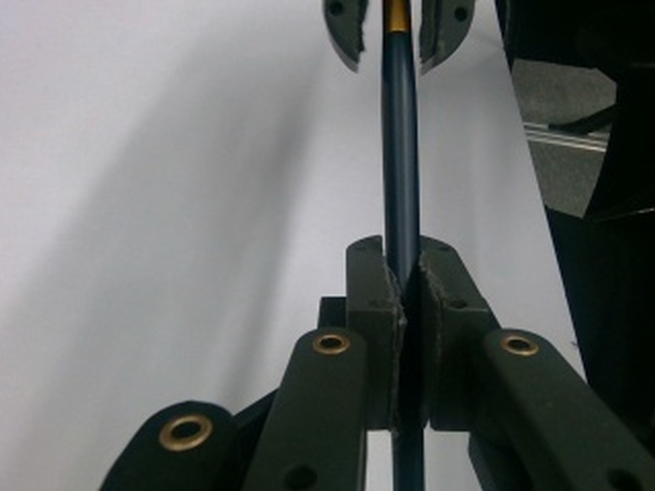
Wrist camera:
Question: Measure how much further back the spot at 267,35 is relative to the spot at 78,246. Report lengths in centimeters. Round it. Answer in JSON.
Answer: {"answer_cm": 13}

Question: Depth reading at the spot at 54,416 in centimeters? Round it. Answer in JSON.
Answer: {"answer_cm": 17}

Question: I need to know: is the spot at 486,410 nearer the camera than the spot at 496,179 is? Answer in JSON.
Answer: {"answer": true}

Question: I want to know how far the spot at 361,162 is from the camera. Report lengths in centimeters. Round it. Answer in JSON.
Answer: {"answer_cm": 26}

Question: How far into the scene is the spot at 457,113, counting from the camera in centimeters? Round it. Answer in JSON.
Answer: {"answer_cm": 30}

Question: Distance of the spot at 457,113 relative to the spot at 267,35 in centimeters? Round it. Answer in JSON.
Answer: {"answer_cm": 16}

